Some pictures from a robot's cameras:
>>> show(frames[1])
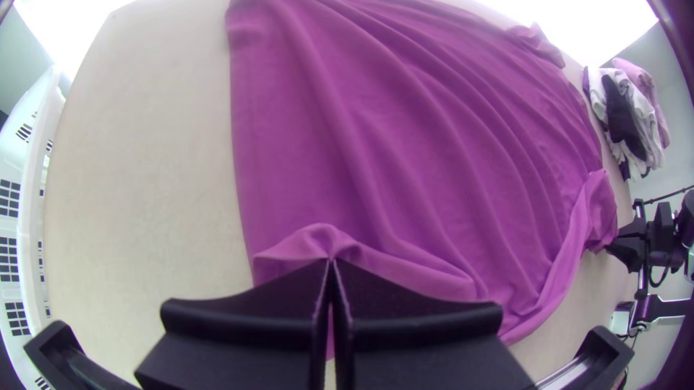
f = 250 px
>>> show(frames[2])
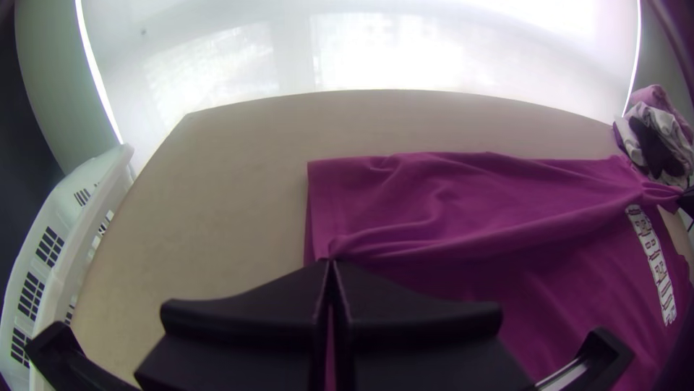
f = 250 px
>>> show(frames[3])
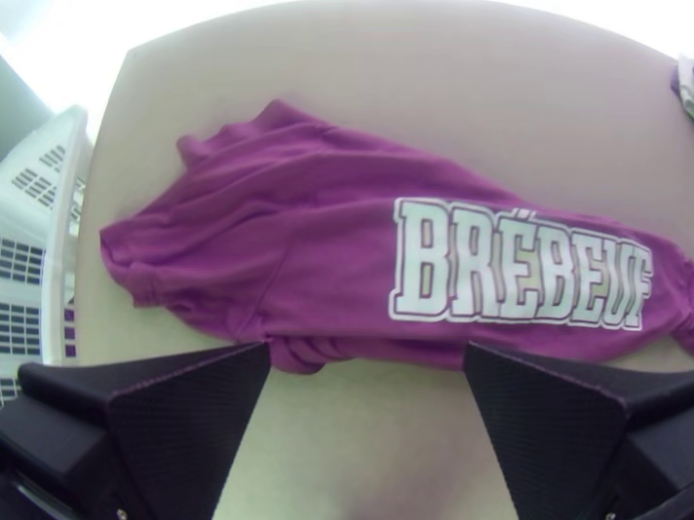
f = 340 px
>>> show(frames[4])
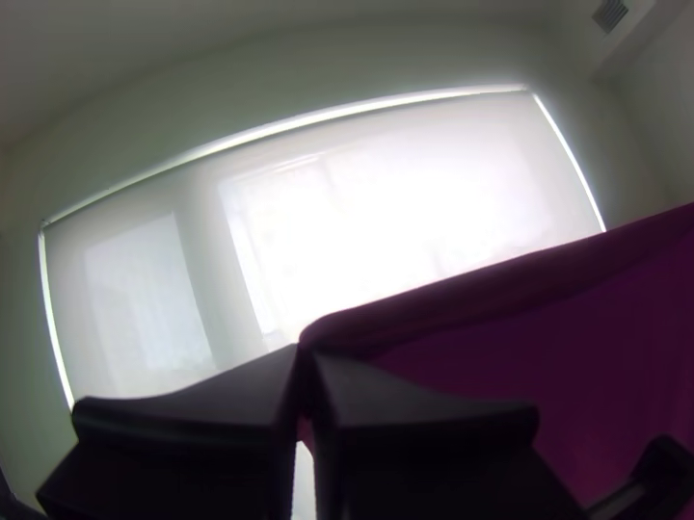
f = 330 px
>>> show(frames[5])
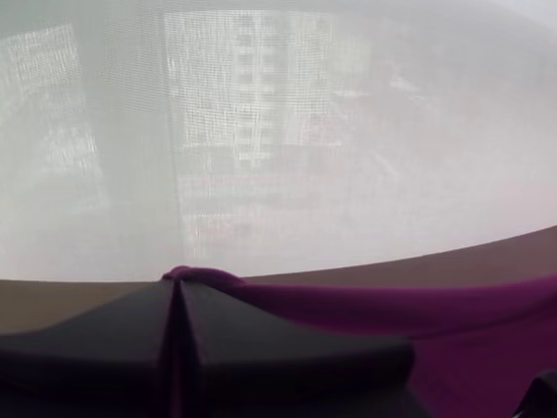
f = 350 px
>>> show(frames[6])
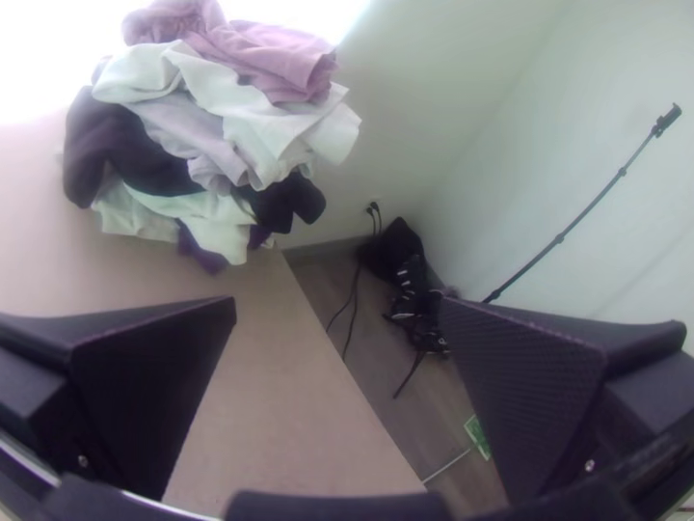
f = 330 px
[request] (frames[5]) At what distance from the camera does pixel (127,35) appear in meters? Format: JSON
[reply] {"estimate_m": 0.271}
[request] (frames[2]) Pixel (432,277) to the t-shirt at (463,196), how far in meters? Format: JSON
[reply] {"estimate_m": 0.077}
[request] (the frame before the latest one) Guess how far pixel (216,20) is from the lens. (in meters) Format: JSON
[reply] {"estimate_m": 0.288}
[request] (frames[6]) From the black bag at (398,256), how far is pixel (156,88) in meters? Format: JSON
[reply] {"estimate_m": 1.538}
